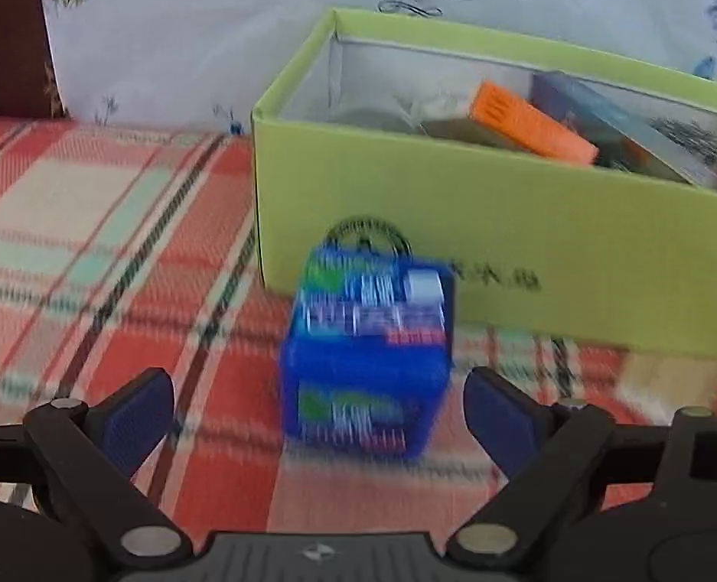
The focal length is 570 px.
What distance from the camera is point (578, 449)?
8.6 centimetres

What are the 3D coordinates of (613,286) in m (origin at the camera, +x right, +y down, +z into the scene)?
(0.107, 0.000, 0.223)

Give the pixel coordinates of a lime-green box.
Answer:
(548, 240)

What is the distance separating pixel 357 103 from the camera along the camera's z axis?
13.63 inches

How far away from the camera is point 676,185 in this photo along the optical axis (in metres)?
0.186

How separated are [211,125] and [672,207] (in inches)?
11.75

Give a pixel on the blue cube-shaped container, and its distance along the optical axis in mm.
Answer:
[364,355], 174 mm

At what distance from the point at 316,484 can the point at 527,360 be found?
0.107 m

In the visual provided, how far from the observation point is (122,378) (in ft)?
0.708

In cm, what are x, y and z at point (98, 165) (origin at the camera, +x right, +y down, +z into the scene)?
(-16.2, -7.6, 32.3)

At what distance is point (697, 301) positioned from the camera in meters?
0.221

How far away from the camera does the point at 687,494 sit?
0.220ft

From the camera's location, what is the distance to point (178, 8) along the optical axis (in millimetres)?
314

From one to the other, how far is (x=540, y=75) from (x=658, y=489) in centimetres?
26.5

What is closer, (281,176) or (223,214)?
(281,176)

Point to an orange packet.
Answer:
(529, 118)

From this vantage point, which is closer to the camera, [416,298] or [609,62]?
[416,298]

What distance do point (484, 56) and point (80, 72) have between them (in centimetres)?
27.5

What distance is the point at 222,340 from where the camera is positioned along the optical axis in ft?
0.774

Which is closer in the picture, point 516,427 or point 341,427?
point 516,427
